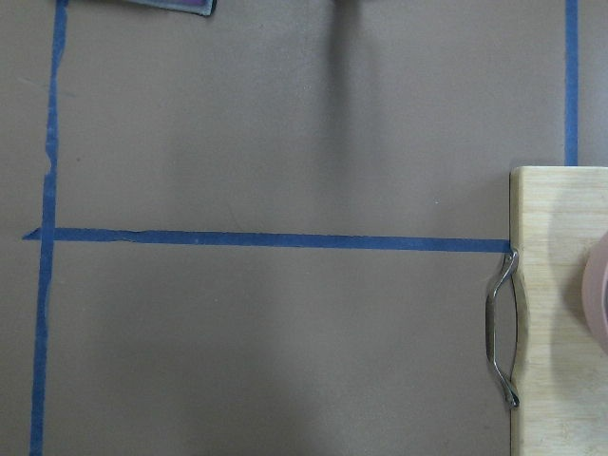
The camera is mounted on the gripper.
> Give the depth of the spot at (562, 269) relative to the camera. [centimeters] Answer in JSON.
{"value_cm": 32.0}
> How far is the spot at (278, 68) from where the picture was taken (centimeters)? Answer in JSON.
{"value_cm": 34.0}
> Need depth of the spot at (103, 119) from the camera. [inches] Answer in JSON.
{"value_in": 13.2}
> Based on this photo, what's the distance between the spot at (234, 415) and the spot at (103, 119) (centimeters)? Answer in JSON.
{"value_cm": 24.6}
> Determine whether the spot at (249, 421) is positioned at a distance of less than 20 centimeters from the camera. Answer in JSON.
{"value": false}
